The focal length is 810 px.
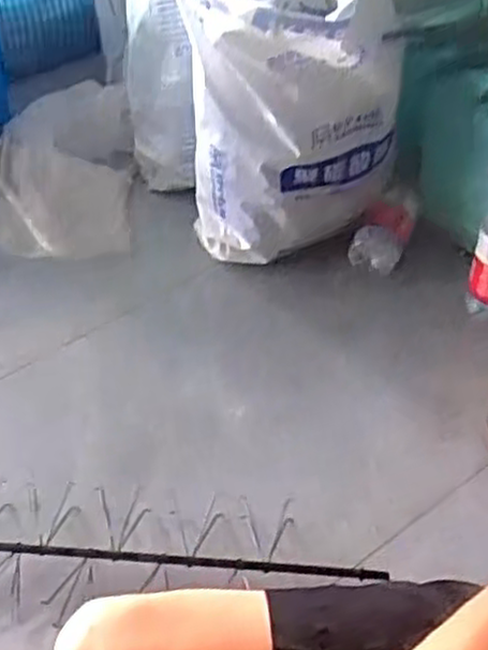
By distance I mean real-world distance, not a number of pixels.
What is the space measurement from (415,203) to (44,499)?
741 millimetres

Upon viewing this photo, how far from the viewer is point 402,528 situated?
0.977m

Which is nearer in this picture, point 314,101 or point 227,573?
point 227,573

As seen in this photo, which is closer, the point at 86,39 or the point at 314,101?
the point at 314,101

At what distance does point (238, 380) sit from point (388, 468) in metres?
0.283

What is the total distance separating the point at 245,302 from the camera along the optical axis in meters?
1.276

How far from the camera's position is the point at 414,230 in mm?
1332

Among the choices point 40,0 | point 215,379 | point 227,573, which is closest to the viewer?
point 227,573

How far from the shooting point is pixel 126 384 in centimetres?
118.2

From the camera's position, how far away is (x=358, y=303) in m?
1.317

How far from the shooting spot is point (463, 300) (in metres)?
1.304

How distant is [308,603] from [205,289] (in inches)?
32.53

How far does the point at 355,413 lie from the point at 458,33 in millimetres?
594

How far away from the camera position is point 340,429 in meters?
1.168

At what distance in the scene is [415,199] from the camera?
4.340 ft

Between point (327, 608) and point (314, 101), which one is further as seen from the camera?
point (314, 101)

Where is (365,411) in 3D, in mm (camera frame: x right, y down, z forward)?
(179, 129, 1213)

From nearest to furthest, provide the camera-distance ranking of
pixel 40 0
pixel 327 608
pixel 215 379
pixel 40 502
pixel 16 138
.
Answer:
pixel 327 608 < pixel 40 502 < pixel 215 379 < pixel 16 138 < pixel 40 0

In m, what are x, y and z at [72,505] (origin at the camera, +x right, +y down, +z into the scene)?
(-0.214, 0.227, 1.001)

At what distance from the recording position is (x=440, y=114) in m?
1.273

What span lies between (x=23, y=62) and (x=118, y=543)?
1.276 m

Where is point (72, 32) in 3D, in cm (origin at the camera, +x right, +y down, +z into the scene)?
(-41.9, -71.5, 196.9)

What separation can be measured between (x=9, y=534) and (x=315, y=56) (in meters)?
0.735
